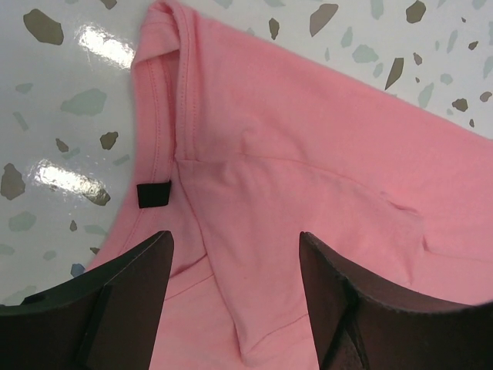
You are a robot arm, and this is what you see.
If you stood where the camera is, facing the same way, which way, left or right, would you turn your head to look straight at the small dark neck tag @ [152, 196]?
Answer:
Left
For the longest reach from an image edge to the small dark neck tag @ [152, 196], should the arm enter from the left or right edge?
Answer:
Right
